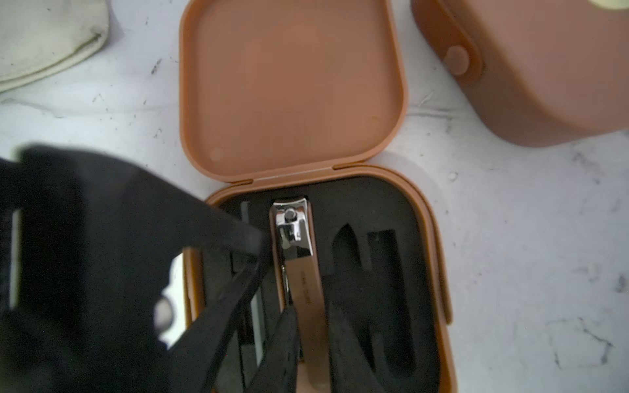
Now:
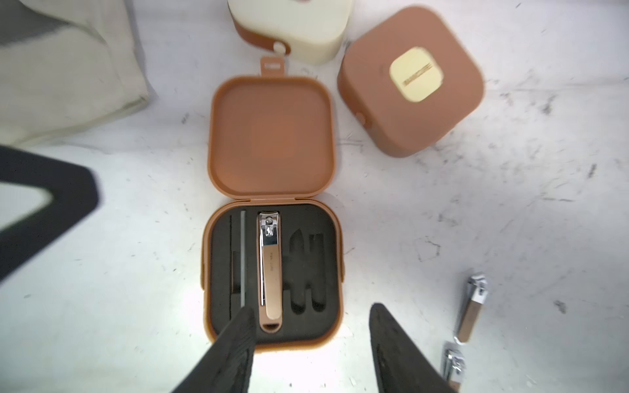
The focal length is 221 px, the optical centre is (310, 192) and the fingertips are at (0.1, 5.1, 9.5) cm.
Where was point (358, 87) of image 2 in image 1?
out of view
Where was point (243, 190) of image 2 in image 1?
[241, 167]
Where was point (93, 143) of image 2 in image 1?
[42, 101]
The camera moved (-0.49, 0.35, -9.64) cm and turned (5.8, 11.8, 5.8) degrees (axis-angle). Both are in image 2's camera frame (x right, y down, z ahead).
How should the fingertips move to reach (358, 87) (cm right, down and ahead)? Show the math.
In image 1: out of view, so can't triangulate
Estimated depth ≈ 18.4 cm
Right of the camera ≈ 4.0 cm
Down from the camera ≈ -8.2 cm
From the fingertips = (right, down, depth) - fingertips = (4.0, -8.2, 18.4) - (0.1, 5.1, 9.5) = (3.9, -13.3, 8.9) cm
Between the fingers? no
